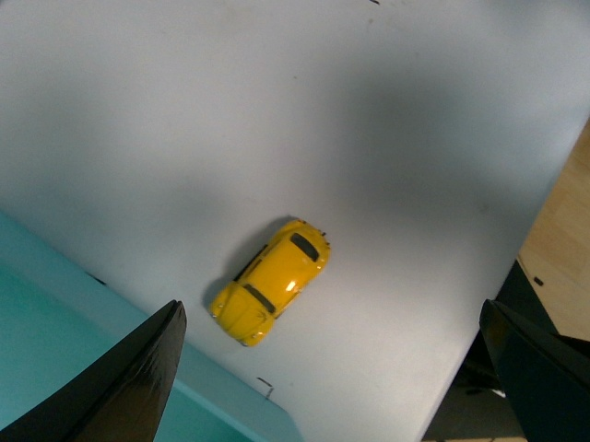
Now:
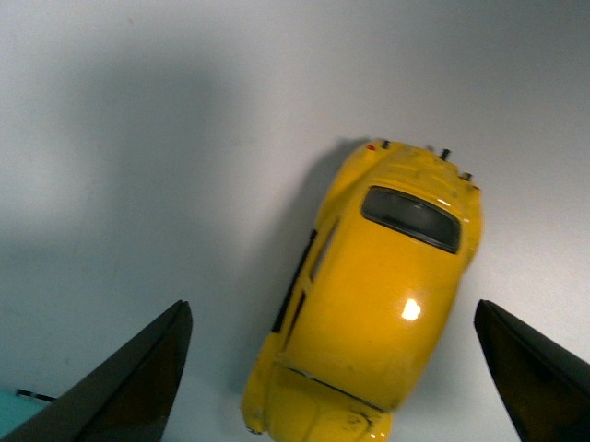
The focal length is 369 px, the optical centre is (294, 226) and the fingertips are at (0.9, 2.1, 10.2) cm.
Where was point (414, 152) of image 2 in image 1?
[313, 228]
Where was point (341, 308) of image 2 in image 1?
[273, 267]
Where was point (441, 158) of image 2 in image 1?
[321, 234]
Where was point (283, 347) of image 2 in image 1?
[245, 278]
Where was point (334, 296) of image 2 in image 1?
[272, 263]
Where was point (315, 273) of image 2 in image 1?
[267, 254]
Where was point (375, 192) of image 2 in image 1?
[296, 235]
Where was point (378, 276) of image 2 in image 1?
[288, 261]
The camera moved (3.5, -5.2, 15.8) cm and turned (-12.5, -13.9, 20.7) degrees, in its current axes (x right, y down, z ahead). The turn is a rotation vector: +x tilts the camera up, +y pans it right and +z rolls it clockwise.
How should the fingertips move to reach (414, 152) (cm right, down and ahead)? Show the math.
Match in image 1: (313, 228)
Lens distortion: small
Corrected for the turn = (313, 228) rotated by (12.5, 13.9, -20.7) degrees = (390, 122)
Disparity in y = 122 - 152 = -30 px
Pixels from centre = 122 - 226 = -104 px
Depth = (focal length * move down - pixels from centre * move ahead) / disparity = (369 * (-5.2) - (-104) * 15.8) / (-30) = (-1918.8 - (-1643.2)) / (-30) = -275.6 / (-30) = 9.2 cm
Right of the camera = (x - centre x) * depth / focal length = (414 - 294) * 9.2 / 369 = 3.0 cm
Down from the camera = (y - centre y) * depth / focal length = (152 - 226) * 9.2 / 369 = -1.8 cm
Offset = (right, down, depth) - fingertips = (3.0, -1.8, 9.2) - (0.9, 2.1, 10.2) = (2.1, -3.9, -1.0) cm
Is that point where the fingertips would close? no
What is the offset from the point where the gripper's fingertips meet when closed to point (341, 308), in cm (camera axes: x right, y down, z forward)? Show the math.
Match in image 1: (273, 267)
Lens distortion: small
Corrected for the turn = (273, 267) rotated by (12.5, 13.9, -20.7) degrees = (363, 176)
Disparity in y = 176 - 308 = -132 px
Pixels from centre = 176 - 226 = -50 px
Depth = (focal length * move down - pixels from centre * move ahead) / disparity = (369 * (-5.2) - (-50) * 15.8) / (-132) = (-1918.8 - (-790)) / (-132) = -1128.8 / (-132) = 8.6 cm
Right of the camera = (x - centre x) * depth / focal length = (341 - 294) * 8.6 / 369 = 1.1 cm
Down from the camera = (y - centre y) * depth / focal length = (308 - 226) * 8.6 / 369 = 1.9 cm
Offset = (right, down, depth) - fingertips = (1.1, 1.9, 8.6) - (0.9, 2.1, 10.2) = (0.2, -0.2, -1.6) cm
Is that point where the fingertips would close? maybe
